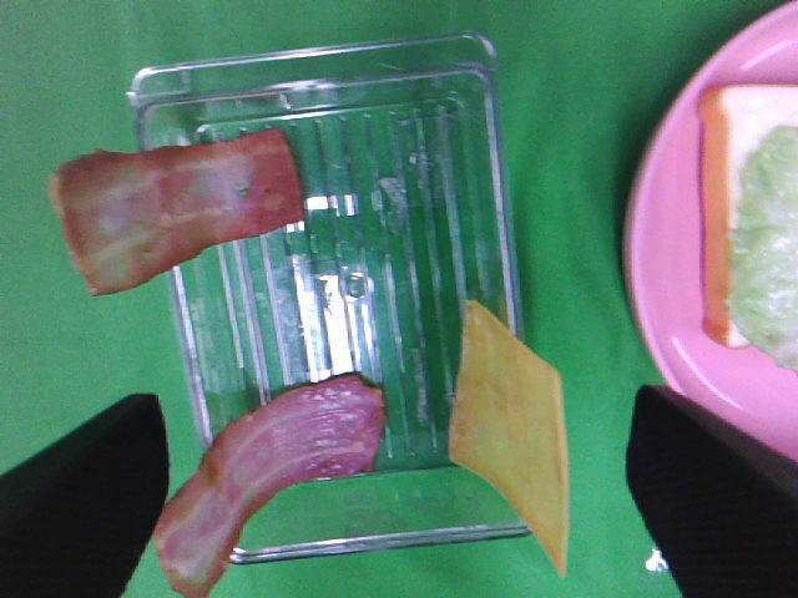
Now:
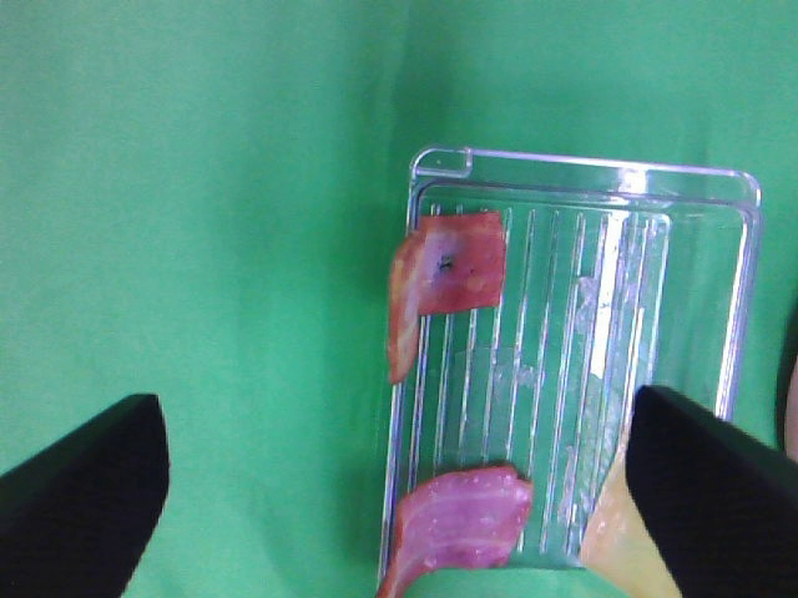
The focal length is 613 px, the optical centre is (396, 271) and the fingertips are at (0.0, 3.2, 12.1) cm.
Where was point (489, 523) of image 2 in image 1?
[345, 432]
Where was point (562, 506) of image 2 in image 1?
[421, 406]
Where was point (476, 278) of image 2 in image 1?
[273, 197]
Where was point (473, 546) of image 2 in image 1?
[335, 455]
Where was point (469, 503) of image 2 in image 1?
[321, 415]
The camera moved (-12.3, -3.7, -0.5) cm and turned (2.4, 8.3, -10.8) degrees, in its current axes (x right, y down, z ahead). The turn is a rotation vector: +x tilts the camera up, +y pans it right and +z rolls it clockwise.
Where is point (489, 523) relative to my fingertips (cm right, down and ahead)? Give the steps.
Same point in image 1: (345, 432)
Lens distortion: small
With the camera's turn undone = (345, 432) rotated by (-2.4, -8.3, 10.8) degrees = (220, 443)
Parallax in x = 220 − 489 = -269 px
Pixels from centre = 220 − 396 = -176 px
Depth = (focal length × move right − pixels from centre × move ahead) / parallax = (613 × (-12.3) − (-176) × (-0.5)) / (-269) = (-7539.9 − 88) / (-269) = -7627.9 / (-269) = 28.4 cm
Right of the camera = (x − centre x) × depth / focal length = (489 − 396) × 28.4 / 613 = 4.3 cm
Down from the camera = (y − centre y) × depth / focal length = (523 − 271) × 28.4 / 613 = 11.7 cm
From the fingertips = (right, down, depth) − fingertips = (4.3, 11.7, 28.4) − (0.0, 3.2, 12.1) = (4.3, 8.5, 16.3) cm
Between the fingers? no
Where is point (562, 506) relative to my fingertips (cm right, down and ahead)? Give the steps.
Same point in image 1: (421, 406)
Lens distortion: small
With the camera's turn undone = (421, 406) rotated by (-2.4, -8.3, 10.8) degrees = (304, 428)
Parallax in x = 304 − 562 = -258 px
Pixels from centre = 304 − 396 = -92 px
Depth = (focal length × move right − pixels from centre × move ahead) / parallax = (613 × (-12.3) − (-92) × (-0.5)) / (-258) = (-7539.9 − 46) / (-258) = -7585.9 / (-258) = 29.4 cm
Right of the camera = (x − centre x) × depth / focal length = (562 − 396) × 29.4 / 613 = 8.0 cm
Down from the camera = (y − centre y) × depth / focal length = (506 − 271) × 29.4 / 613 = 11.3 cm
From the fingertips = (right, down, depth) − fingertips = (8.0, 11.3, 29.4) − (0.0, 3.2, 12.1) = (8.0, 8.1, 17.3) cm
Between the fingers? no
